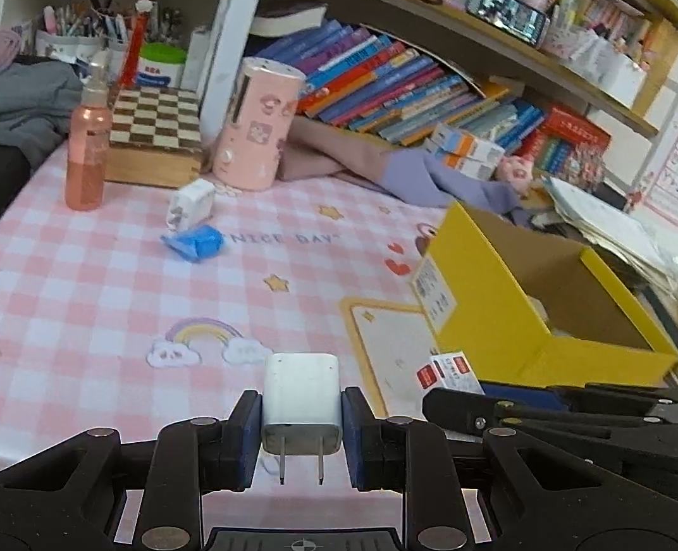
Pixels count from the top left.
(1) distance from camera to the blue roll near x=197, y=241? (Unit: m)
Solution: 0.438 m
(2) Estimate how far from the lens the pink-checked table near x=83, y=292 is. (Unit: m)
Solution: 0.358 m
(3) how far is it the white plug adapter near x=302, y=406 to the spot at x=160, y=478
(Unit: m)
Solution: 0.064 m
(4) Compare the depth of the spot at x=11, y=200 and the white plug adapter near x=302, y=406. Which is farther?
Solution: The spot at x=11, y=200
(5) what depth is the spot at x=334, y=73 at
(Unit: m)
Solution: 0.783 m
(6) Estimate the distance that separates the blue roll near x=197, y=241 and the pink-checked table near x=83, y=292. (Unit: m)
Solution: 0.122 m
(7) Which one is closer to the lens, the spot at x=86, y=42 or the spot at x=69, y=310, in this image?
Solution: The spot at x=69, y=310
